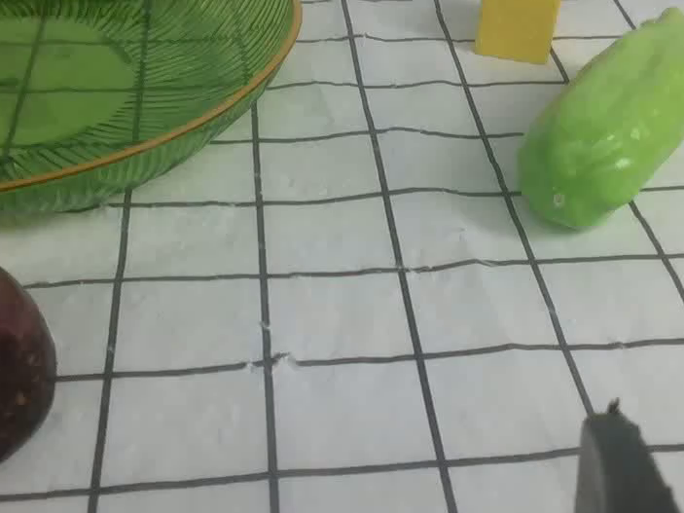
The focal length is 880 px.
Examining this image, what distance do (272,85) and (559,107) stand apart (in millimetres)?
134

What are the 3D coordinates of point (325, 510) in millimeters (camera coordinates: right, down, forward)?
(-4, 69, 238)

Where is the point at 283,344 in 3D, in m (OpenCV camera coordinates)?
(-0.019, 0.028, 0.280)

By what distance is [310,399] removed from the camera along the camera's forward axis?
26.5 centimetres

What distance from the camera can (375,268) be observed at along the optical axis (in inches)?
12.06

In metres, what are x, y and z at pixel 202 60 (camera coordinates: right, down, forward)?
(-0.062, -0.087, 0.394)

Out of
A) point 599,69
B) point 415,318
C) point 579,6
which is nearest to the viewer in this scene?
point 415,318

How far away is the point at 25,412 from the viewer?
229mm

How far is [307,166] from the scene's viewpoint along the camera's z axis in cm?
34.7

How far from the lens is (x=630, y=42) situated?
0.336 m

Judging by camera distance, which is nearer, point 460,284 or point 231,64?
point 460,284

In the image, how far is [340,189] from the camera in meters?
0.337

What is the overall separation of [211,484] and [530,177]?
0.152 meters

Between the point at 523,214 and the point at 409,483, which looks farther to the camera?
the point at 523,214

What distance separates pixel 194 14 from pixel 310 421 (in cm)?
23.9

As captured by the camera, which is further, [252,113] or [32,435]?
[252,113]

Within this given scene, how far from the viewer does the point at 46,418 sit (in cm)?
25.7

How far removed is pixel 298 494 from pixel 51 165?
155 millimetres

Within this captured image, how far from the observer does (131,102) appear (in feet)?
1.216

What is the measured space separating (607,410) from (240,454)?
11.0cm

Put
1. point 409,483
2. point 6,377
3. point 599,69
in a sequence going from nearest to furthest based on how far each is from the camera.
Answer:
point 6,377 < point 409,483 < point 599,69

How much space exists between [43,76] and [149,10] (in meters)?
0.070

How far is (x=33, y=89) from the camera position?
375mm
